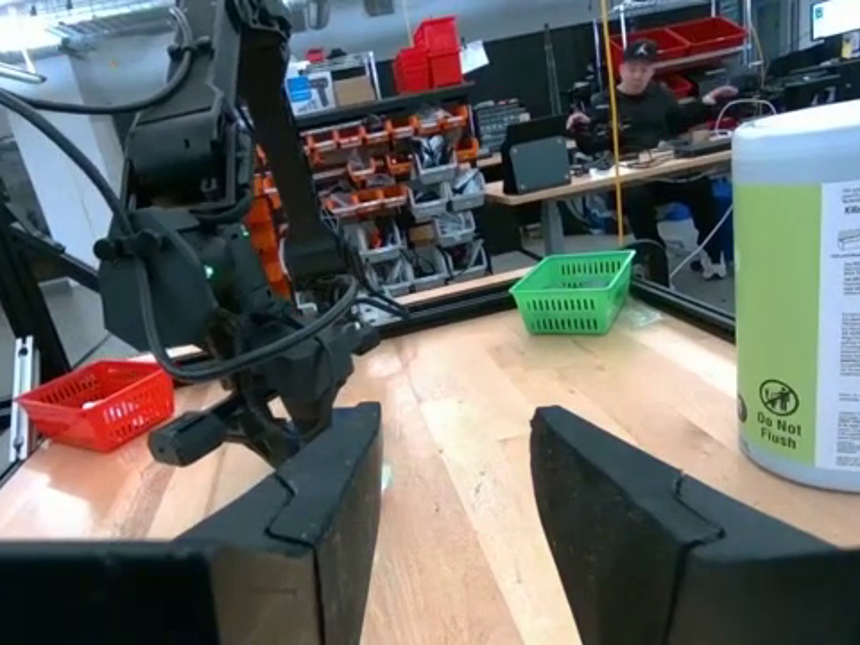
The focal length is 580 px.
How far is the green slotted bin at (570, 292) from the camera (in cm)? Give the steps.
Actual size ≈ 13.3 cm
Edge pixels: (511, 292), (627, 292)
Apparent size = 627 - 511 = 116 px
Distance from the camera = focal length * actual size / apparent size = 580 * 13.3 / 116 = 66.5 cm
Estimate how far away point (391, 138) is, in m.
2.300
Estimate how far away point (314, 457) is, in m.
0.081
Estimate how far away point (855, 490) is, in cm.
33.2
